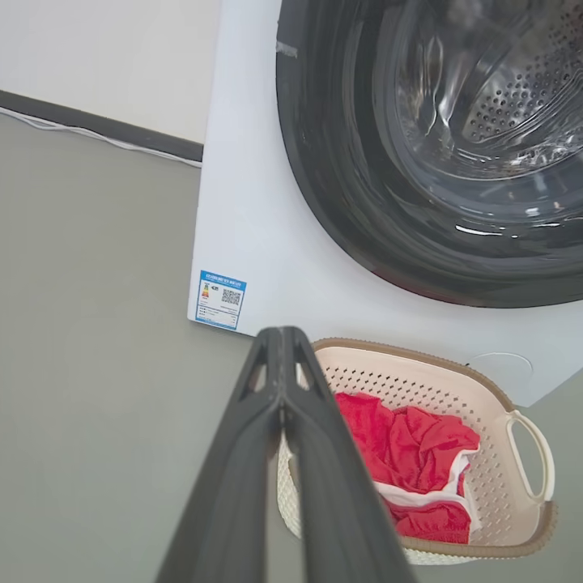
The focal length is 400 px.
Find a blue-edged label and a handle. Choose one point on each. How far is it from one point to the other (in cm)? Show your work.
Blue-edged label: pixel (221, 290), depth ≈ 58.2 cm
Handle: pixel (517, 418), depth ≈ 48.6 cm
Gap across the image ≈ 41.1 cm
Depth gap = 58.2 − 48.6 = 9.6 cm
Straight-line distance = √(gap across the image² + depth gap²) = √(41.1² + 9.6²) = 42.2 cm
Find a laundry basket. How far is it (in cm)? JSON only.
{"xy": [408, 377], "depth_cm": 54.7}
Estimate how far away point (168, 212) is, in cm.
85.2
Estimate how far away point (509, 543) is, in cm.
42.1
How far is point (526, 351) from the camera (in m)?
0.569
